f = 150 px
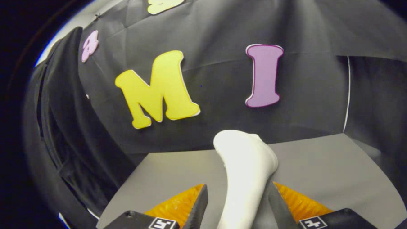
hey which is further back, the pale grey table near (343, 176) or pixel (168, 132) pixel (168, 132)
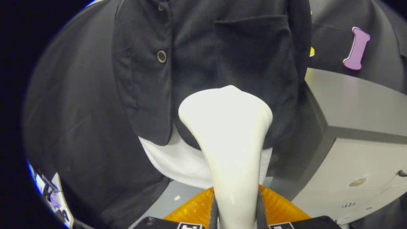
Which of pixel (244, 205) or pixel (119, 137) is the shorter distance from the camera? pixel (244, 205)
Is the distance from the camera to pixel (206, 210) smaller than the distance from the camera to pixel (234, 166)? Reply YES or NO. YES
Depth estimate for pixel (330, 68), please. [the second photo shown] 42.9 cm
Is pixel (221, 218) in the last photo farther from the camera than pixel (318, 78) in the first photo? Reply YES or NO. NO
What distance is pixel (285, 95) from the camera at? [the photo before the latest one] 51.8 cm
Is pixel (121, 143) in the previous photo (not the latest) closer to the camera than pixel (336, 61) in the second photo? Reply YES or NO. NO
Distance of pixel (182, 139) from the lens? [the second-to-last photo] 66.5 cm
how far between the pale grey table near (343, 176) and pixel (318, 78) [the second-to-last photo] 51.4 cm
